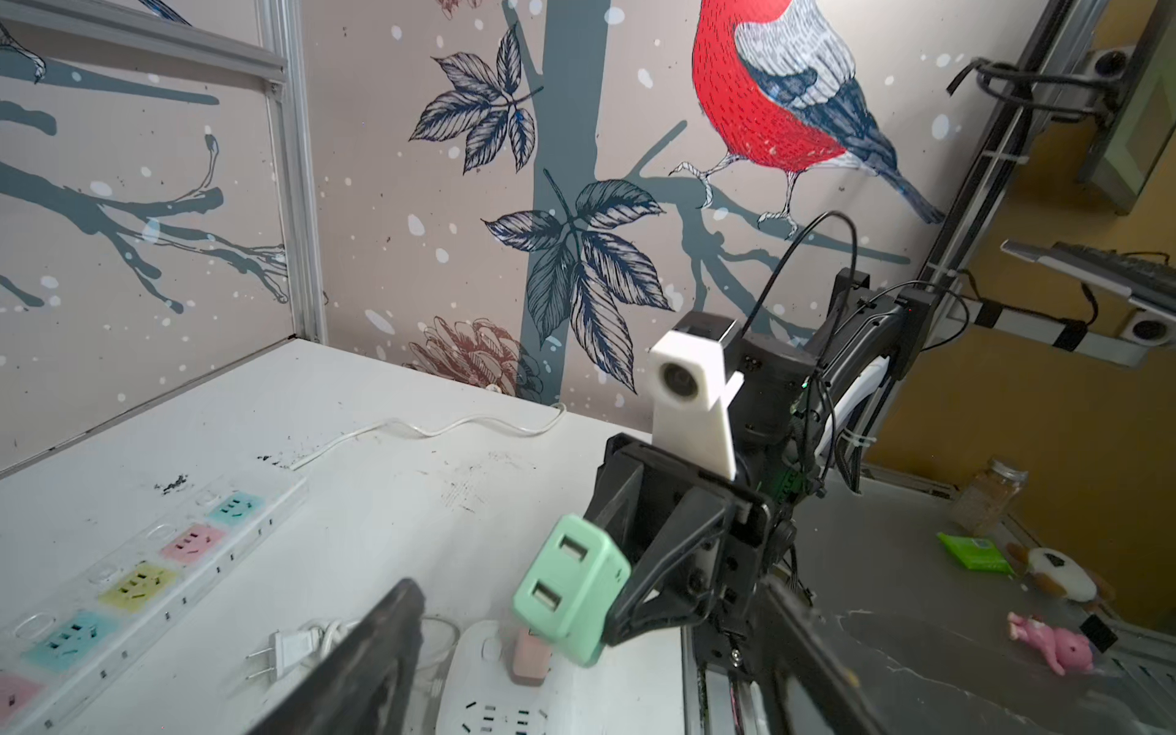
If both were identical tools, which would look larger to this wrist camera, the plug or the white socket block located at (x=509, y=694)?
the plug
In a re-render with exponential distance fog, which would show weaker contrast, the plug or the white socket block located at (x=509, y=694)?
the white socket block
